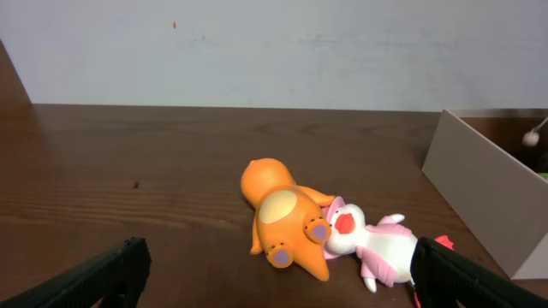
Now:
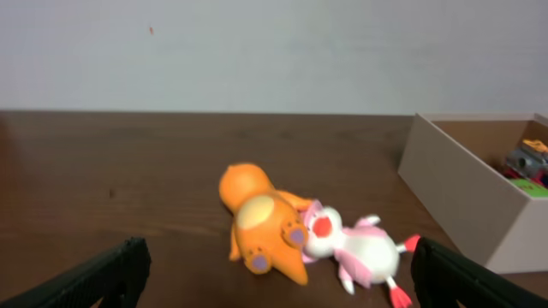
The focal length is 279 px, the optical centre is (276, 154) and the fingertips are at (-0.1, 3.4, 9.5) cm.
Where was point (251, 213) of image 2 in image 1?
[273, 207]
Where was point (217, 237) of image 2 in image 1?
[239, 230]
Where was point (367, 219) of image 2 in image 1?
[391, 217]
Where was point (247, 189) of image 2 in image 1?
[269, 184]
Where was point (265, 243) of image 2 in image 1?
[286, 238]
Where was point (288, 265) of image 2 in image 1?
[309, 261]
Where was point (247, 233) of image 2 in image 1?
[268, 227]
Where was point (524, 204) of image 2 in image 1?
out of view
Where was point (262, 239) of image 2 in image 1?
[284, 234]
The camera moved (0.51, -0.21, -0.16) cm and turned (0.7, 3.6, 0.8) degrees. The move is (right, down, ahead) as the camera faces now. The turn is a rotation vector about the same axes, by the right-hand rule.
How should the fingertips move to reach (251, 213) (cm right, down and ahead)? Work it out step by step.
In image 1: (273, 207)
Lens distortion: small
With the camera's turn undone = (273, 207) rotated by (-0.7, -3.6, -0.8) degrees = (256, 211)
Shift in x = 256 - 251 = 5 px, too small to triangulate
Depth ≈ 25.6 cm
Right of the camera = (x - centre x) × depth / focal length = (251 - 276) × 25.6 / 279 = -2.3 cm
Down from the camera = (y - centre y) × depth / focal length = (213 - 154) × 25.6 / 279 = 5.4 cm
From the fingertips = (right, down, depth) - fingertips = (-2.3, 5.4, 25.6) - (-0.1, 3.4, 9.5) = (-2.2, 2.0, 16.1) cm
If I closed now, would that point be between the fingertips? no
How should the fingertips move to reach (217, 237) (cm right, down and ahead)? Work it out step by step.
In image 1: (239, 230)
Lens distortion: small
With the camera's turn undone = (239, 230) rotated by (-0.7, -3.6, -0.8) degrees = (222, 235)
Shift in x = 222 - 217 = 5 px, too small to triangulate
Depth ≈ 31.2 cm
Right of the camera = (x - centre x) × depth / focal length = (217 - 276) × 31.2 / 279 = -6.6 cm
Down from the camera = (y - centre y) × depth / focal length = (237 - 154) × 31.2 / 279 = 9.3 cm
From the fingertips = (right, down, depth) - fingertips = (-6.6, 9.3, 31.2) - (-0.1, 3.4, 9.5) = (-6.5, 5.9, 21.7) cm
If I closed now, would that point be between the fingertips? no
